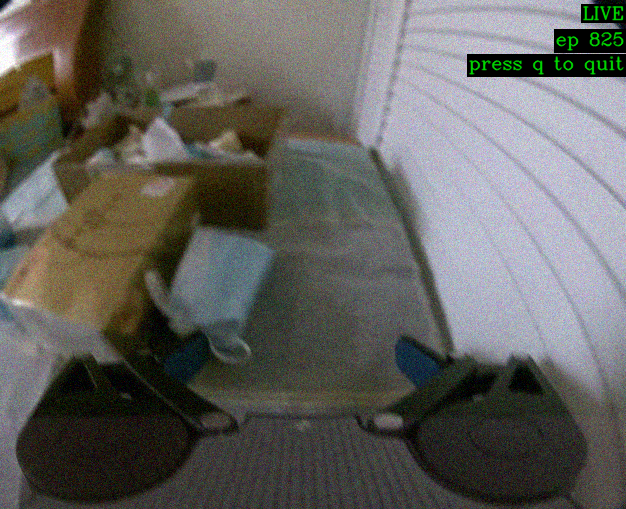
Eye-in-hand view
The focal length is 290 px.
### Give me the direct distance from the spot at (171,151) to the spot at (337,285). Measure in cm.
17.0 centimeters

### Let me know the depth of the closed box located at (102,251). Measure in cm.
13.0 centimeters

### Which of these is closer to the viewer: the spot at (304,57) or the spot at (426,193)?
the spot at (426,193)

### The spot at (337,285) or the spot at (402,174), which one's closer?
the spot at (337,285)

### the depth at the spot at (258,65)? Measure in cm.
72.4 centimeters

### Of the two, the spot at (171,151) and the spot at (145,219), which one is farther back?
the spot at (171,151)

